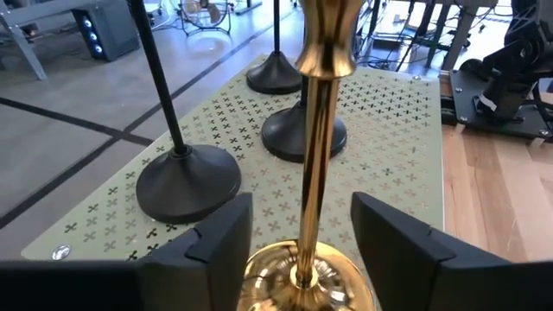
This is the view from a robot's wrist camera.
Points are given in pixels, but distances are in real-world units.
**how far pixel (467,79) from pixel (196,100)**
1980 mm

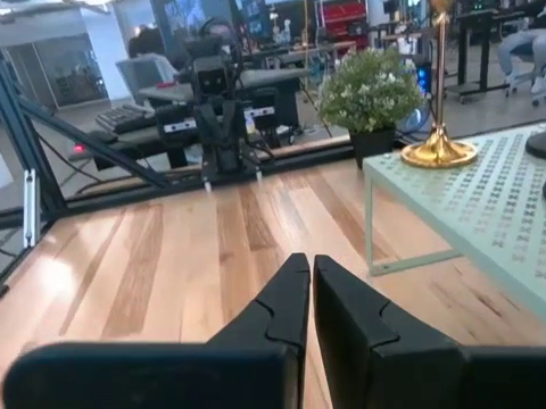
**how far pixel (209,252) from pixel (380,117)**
349 mm

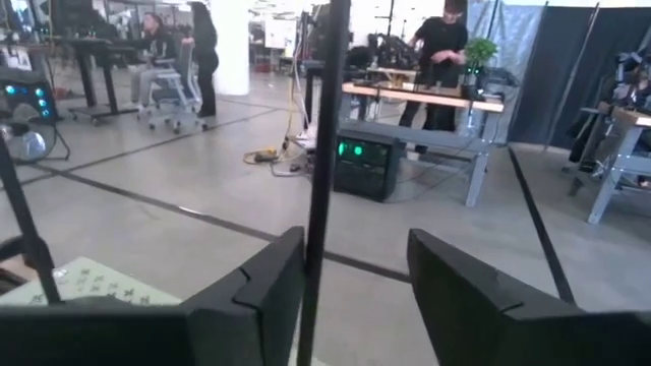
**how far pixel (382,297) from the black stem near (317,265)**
1554 mm

